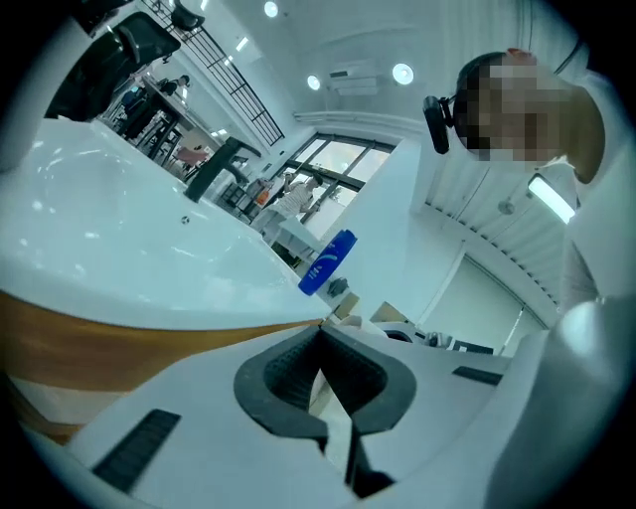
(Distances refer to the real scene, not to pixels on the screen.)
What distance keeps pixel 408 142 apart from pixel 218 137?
5795 millimetres

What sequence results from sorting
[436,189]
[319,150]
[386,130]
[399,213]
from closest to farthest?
[436,189]
[399,213]
[386,130]
[319,150]

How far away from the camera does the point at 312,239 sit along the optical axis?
6.687ft

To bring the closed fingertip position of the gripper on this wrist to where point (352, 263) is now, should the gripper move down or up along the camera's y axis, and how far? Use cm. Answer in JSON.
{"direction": "down", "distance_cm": 17.9}

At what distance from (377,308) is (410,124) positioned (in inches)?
189.49

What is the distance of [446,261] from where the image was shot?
2368 mm

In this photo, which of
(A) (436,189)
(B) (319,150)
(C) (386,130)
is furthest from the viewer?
(B) (319,150)

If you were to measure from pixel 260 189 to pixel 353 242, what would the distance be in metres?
5.01

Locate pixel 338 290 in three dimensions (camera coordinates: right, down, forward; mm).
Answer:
(365, 717, 2725)

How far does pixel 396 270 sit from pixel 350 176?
2793 millimetres

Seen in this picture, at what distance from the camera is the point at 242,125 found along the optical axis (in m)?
3.88

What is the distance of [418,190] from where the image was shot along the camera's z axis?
2.23 m

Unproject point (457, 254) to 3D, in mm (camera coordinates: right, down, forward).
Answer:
(2708, 53, 2313)

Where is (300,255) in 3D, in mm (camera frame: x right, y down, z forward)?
(-292, 60, 2405)

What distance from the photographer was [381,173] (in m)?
3.18

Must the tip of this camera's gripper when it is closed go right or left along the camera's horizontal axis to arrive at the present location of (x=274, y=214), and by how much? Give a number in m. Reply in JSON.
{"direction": "left", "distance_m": 0.593}

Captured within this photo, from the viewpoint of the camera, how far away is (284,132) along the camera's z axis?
4.97 m

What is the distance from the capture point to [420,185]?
2.12m

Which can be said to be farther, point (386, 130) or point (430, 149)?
point (386, 130)

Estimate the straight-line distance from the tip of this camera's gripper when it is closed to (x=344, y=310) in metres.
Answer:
2.93

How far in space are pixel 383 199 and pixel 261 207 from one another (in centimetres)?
342.1

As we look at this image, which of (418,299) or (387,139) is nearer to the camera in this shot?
(418,299)

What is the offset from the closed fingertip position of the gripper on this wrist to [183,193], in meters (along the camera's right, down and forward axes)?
(-0.370, -0.211, 0.195)

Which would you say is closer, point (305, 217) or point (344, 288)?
point (344, 288)

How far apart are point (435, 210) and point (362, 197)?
1627mm

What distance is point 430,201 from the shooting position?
8.439 feet

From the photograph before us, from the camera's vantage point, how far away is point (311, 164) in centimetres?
446.4
